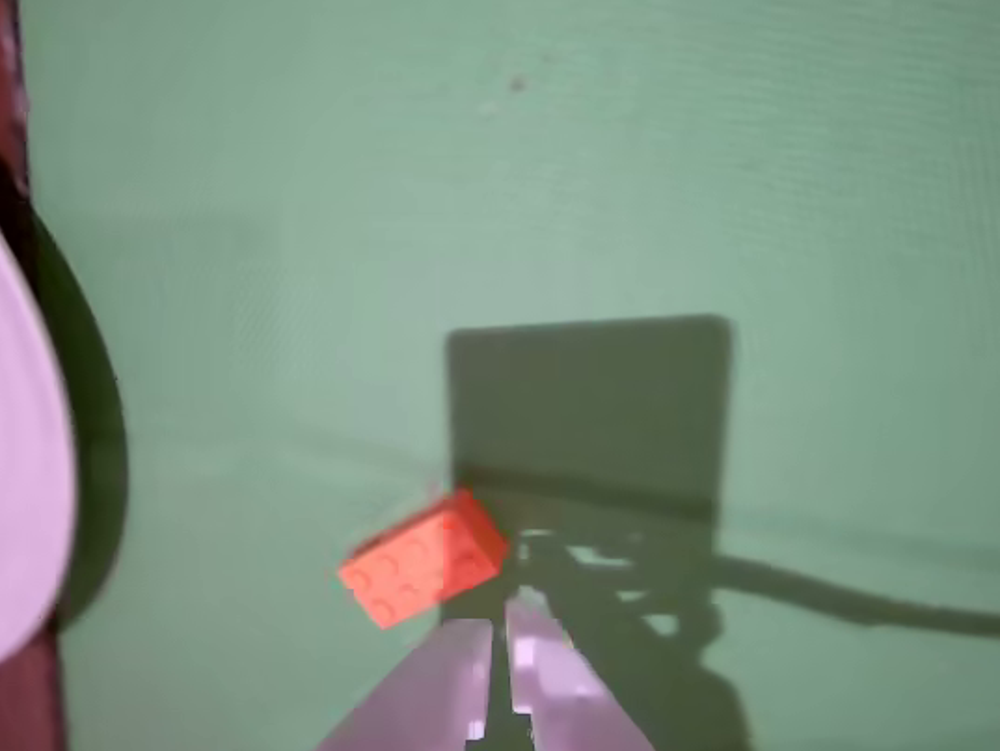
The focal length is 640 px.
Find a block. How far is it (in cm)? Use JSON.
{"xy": [449, 546], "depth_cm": 14.1}
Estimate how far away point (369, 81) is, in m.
0.13
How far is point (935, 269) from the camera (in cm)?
10.6
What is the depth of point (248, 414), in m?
0.16
